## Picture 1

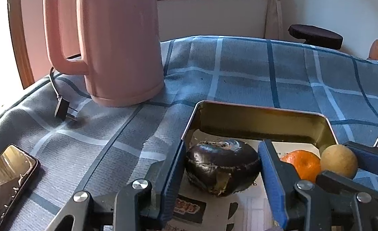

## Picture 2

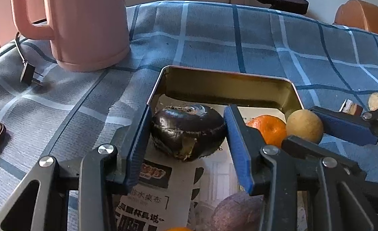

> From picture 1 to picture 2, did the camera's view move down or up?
down
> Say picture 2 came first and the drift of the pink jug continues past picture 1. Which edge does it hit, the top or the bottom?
the bottom
